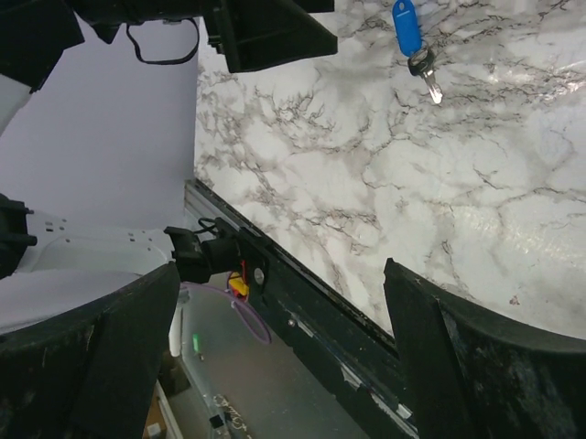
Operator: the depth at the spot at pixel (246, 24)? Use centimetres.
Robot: 26.2
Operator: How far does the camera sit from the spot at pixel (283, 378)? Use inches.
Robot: 23.5
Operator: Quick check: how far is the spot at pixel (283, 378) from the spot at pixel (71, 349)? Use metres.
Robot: 0.570
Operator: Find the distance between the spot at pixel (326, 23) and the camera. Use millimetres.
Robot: 419
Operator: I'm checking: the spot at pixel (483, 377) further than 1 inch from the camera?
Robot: yes
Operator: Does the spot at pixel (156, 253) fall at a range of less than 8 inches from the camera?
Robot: no
